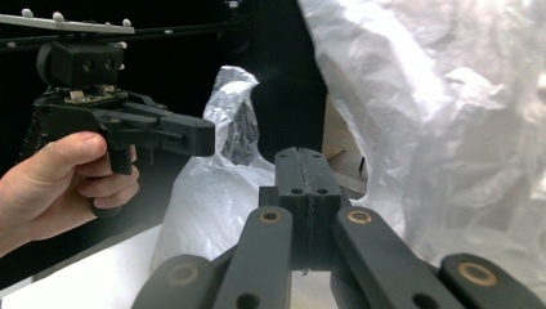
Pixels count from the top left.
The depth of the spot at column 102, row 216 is 25.9 cm.
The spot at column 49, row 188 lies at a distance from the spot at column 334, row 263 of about 23.2 cm.
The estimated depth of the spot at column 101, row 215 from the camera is 25.7 cm.
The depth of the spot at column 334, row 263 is 7.4 cm.
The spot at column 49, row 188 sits 21.2 cm from the camera.
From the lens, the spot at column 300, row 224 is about 7.9 cm away.
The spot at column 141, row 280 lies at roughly 45.7 cm from the camera.
